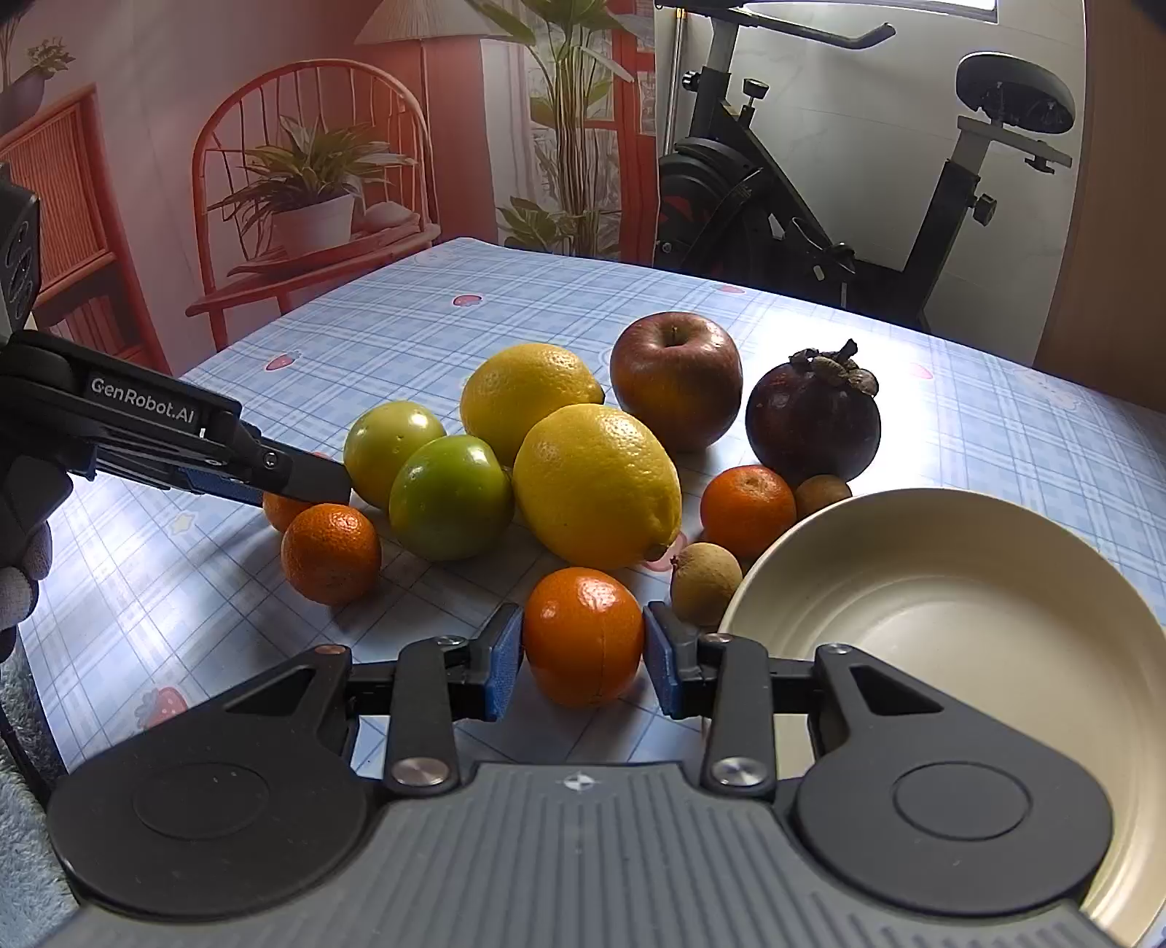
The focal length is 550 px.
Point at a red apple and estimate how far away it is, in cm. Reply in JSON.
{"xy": [674, 363], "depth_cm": 22.3}
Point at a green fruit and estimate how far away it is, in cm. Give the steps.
Location: (451, 502)
Opposite edges: (394, 531), (503, 471)
Apparent size = sqrt((503 - 394)^2 + (531 - 471)^2) = 124 px
Actual size: about 4.4 cm
Distance = focal length * actual size / apparent size = 550 * 4.4 / 124 = 19.5 cm
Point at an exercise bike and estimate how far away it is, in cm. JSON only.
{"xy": [734, 222], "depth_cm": 101.4}
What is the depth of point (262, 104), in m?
0.57
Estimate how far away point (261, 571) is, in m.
0.21
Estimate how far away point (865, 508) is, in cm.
17.6
